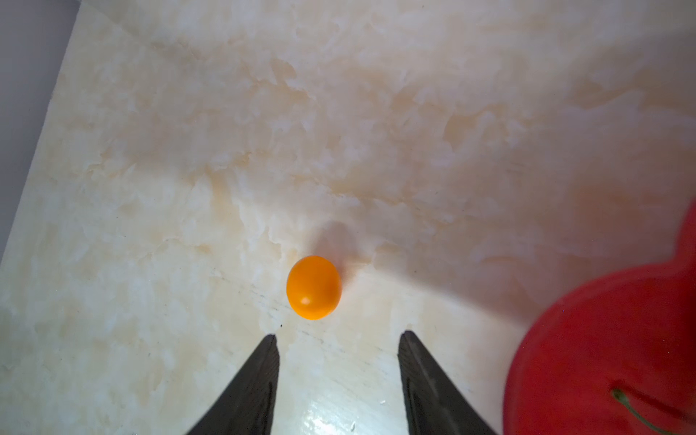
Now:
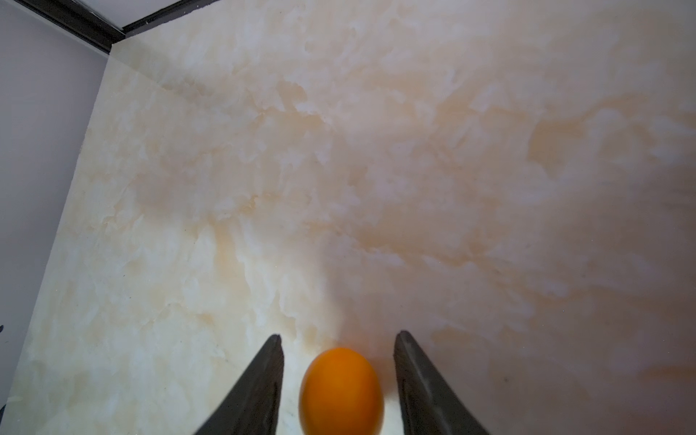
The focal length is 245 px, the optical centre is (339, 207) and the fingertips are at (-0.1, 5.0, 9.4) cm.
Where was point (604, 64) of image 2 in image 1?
[491, 82]
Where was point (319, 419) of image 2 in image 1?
[299, 295]
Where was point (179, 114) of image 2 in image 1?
[172, 72]
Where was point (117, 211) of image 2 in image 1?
[104, 160]
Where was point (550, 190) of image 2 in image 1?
[452, 159]
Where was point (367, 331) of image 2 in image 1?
[334, 249]
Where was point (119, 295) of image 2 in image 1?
[112, 235]
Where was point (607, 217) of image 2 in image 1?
[478, 176]
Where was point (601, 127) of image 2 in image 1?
[484, 122]
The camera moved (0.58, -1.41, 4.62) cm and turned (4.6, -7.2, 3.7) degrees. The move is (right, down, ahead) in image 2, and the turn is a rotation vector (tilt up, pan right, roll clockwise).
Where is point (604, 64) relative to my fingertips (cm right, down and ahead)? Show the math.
In image 1: (491, 82)
Lens distortion: small
Without the rotation = (491, 82) rotated by (-4.6, 7.2, -3.7) degrees = (521, 85)
Parallax in x = 521 - 604 = -83 px
Pixels from centre = 521 - 339 = 182 px
Depth = (focal length * move right - pixels from centre * move ahead) / parallax = (245 * 0.58 - 182 * 4.62) / (-83) = (142.1 - 840.84) / (-83) = -698.74 / (-83) = 8.4 cm
Right of the camera: about 9.2 cm
Down from the camera: about -4.6 cm
From the fingertips = (right, down, depth) - fingertips = (9.2, -4.6, 8.4) - (-0.1, 5.0, 9.4) = (9.3, -9.6, -1.0) cm
Would closing now pinch that exact spot? no
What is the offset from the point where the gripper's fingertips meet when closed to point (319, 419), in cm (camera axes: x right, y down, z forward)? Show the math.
In image 1: (299, 295)
Lens distortion: small
Without the rotation = (299, 295) rotated by (-4.6, 7.2, -3.7) degrees = (336, 318)
Parallax in y = 318 - 419 = -101 px
Pixels from centre = 318 - 207 = 111 px
Depth = (focal length * move down - pixels from centre * move ahead) / parallax = (245 * (-1.41) - 111 * 4.62) / (-101) = (-345.45 - 512.82) / (-101) = -858.27 / (-101) = 8.5 cm
Right of the camera: about -0.7 cm
Down from the camera: about 6.9 cm
From the fingertips = (right, down, depth) - fingertips = (-0.7, 6.9, 8.5) - (-0.1, 5.0, 9.4) = (-0.6, 1.9, -0.9) cm
Would closing now pinch that exact spot? maybe
